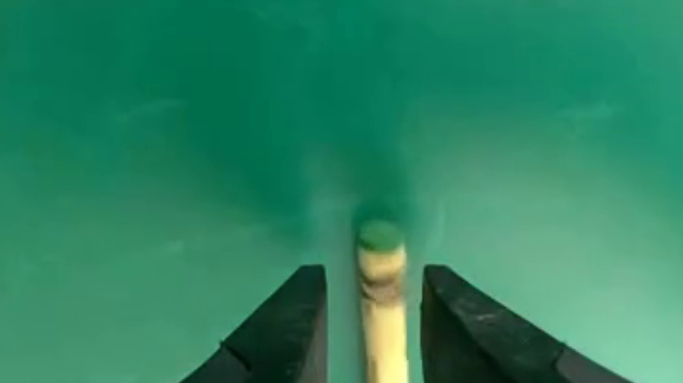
Input: How far to go forward till I'm level with the yellow-green crayon seen at [382, 372] in cm?
Output: Around 0.7 cm.
Input: Vertically, in the gripper's view, how far is the yellow-green crayon seen at [382, 372] from the jaws' center line in cm?
Output: 2.0 cm down.
